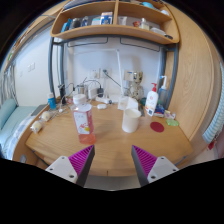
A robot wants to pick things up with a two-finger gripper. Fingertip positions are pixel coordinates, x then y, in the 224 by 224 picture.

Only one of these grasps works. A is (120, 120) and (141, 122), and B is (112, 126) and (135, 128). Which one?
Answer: A

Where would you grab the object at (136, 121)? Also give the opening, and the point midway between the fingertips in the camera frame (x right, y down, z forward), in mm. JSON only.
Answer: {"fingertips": [[121, 115], [141, 119]], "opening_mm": 90, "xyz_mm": [87, 28, 389]}

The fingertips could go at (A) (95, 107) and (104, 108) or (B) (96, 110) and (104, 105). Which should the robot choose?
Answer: B

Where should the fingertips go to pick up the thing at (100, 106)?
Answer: [[95, 108], [109, 107]]

